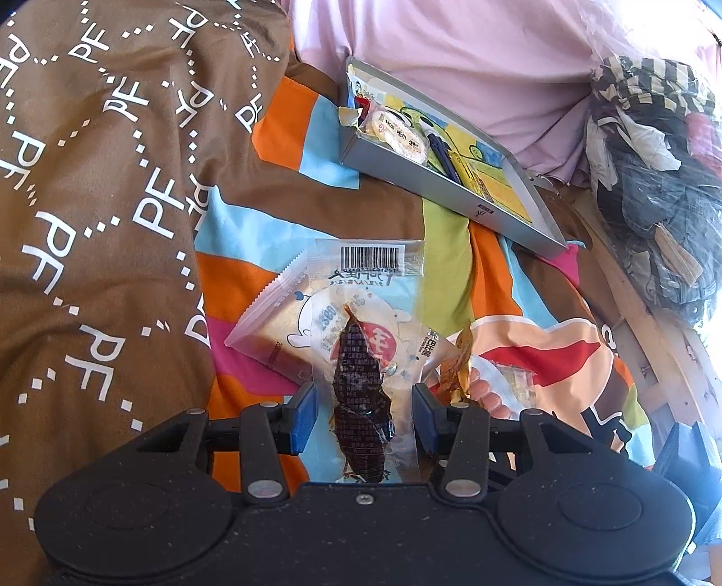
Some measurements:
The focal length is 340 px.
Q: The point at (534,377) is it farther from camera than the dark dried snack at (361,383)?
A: Yes.
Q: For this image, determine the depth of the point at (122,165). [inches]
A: The depth is 5.1 in.
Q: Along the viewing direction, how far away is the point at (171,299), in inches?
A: It's roughly 5.9 in from the lens.
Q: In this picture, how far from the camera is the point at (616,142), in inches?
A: I'd say 16.0 in.
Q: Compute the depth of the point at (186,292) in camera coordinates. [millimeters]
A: It's roughly 160 mm from the lens.
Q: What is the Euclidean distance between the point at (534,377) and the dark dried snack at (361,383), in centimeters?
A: I'd say 27.3 cm.
